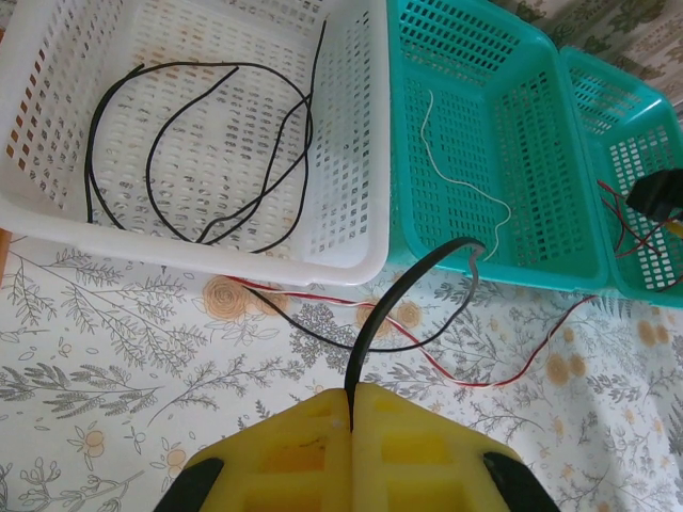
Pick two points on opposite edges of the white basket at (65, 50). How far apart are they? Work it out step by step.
True size: about 26.4 cm
Opposite edges: (6, 142), (388, 142)
Size in the image = 388 - 6 = 382 px
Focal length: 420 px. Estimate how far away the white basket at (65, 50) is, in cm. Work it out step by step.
Depth = focal length * true size / size in the image = 420 * 26.4 / 382 = 29.0 cm
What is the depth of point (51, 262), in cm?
31.2
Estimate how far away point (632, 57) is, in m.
0.64
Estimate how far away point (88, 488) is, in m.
0.28
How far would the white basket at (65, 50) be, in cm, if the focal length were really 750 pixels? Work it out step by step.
Depth = focal length * true size / size in the image = 750 * 26.4 / 382 = 51.8 cm
